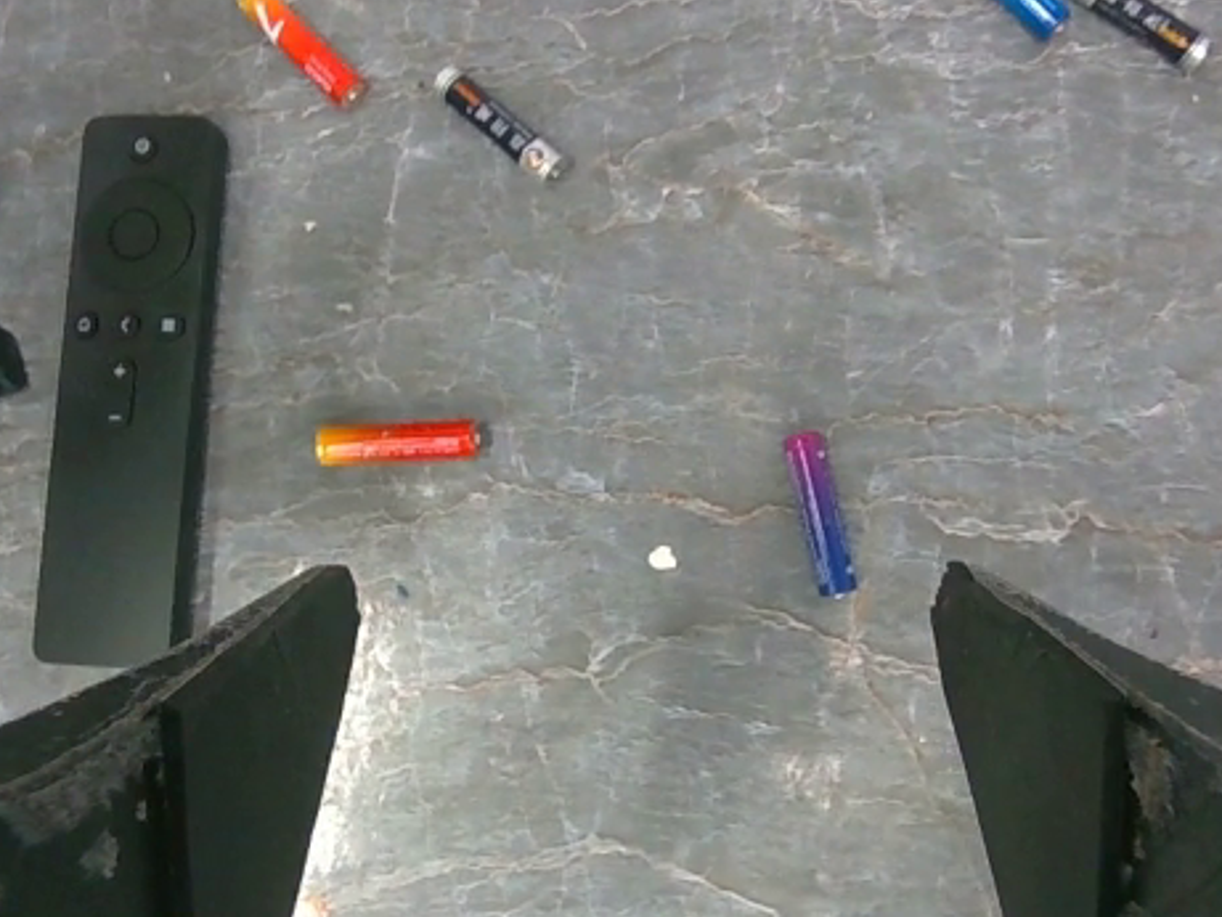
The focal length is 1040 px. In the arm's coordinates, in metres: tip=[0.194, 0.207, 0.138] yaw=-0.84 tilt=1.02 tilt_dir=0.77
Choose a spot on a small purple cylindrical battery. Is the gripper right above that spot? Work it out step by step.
Small purple cylindrical battery: pixel (804, 451)
Where the gripper would land: (671, 600)
Error right in the image: about 0.035 m
Error up in the image: about 0.038 m
Image right, in the arm's axes = (cos(yaw), sin(yaw)) = (cos(-0.84), sin(-0.84)) = (0.667, -0.745)
Image up, in the arm's axes = (-sin(yaw), cos(yaw)) = (0.745, 0.667)
Move = error right * image right + error up * image up = 0.035 * (0.667, -0.745) + 0.038 * (0.745, 0.667) = (0.052, -0.001) m
New position = tip + move = (0.194, 0.207) + (0.052, -0.001) = (0.246, 0.206) m
Length of the move = sqrt(0.052^2 + (-0.001)^2) = 0.052 m
Lined up (within 0.02 m)? 0.052 >= 0.02, so no
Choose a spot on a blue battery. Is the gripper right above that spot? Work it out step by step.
Blue battery: pixel (1035, 3)
Where the gripper would land: (671, 600)
Error right in the image: about 0.102 m
Error up in the image: about 0.160 m
Image right, in the arm's axes = (cos(yaw), sin(yaw)) = (cos(-0.84), sin(-0.84)) = (0.667, -0.745)
Image up, in the arm's axes = (-sin(yaw), cos(yaw)) = (0.745, 0.667)
Move = error right * image right + error up * image up = 0.102 * (0.667, -0.745) + 0.160 * (0.745, 0.667) = (0.187, 0.031) m
New position = tip + move = (0.194, 0.207) + (0.187, 0.031) = (0.381, 0.238) m
Length of the move = sqrt(0.187^2 + 0.031^2) = 0.190 m
Lined up (within 0.02 m)? 0.190 >= 0.02, so no
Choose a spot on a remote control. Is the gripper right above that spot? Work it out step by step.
Remote control: pixel (115, 592)
Where the gripper would land: (671, 600)
Error right in the image: about -0.145 m
Error up in the image: about 0.003 m
Image right, in the arm's axes = (cos(yaw), sin(yaw)) = (cos(-0.84), sin(-0.84)) = (0.667, -0.745)
Image up, in the arm's axes = (-sin(yaw), cos(yaw)) = (0.745, 0.667)
Move = error right * image right + error up * image up = -0.145 * (0.667, -0.745) + 0.003 * (0.745, 0.667) = (-0.094, 0.110) m
New position = tip + move = (0.194, 0.207) + (-0.094, 0.110) = (0.100, 0.317) m
Length of the move = sqrt((-0.094)^2 + 0.110^2) = 0.145 m
Lined up (within 0.02 m)? 0.145 >= 0.02, so no
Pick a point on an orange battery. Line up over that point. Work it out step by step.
Orange battery: pixel (292, 35)
Where the gripper would land: (671, 600)
Error right in the image: about -0.103 m
Error up in the image: about 0.157 m
Image right, in the arm's axes = (cos(yaw), sin(yaw)) = (cos(-0.84), sin(-0.84)) = (0.667, -0.745)
Image up, in the arm's axes = (-sin(yaw), cos(yaw)) = (0.745, 0.667)
Move = error right * image right + error up * image up = -0.103 * (0.667, -0.745) + 0.157 * (0.745, 0.667) = (0.048, 0.181) m
New position = tip + move = (0.194, 0.207) + (0.048, 0.181) = (0.242, 0.388) m
Length of the move = sqrt(0.048^2 + 0.181^2) = 0.187 m
Lined up already (within 0.02 m)? 0.187 >= 0.02, so no
